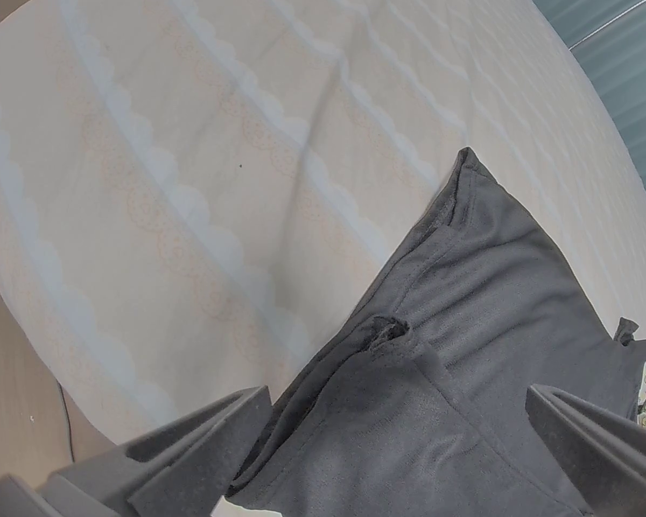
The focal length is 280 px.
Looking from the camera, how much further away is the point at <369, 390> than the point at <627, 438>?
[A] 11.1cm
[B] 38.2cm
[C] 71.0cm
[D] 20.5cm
A

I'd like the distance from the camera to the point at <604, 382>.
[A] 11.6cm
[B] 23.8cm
B

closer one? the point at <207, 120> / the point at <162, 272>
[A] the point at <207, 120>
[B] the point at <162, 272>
B

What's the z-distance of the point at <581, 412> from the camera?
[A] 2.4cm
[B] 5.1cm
B

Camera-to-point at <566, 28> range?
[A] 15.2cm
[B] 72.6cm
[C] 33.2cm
B

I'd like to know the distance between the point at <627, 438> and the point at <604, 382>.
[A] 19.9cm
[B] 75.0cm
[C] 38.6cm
C

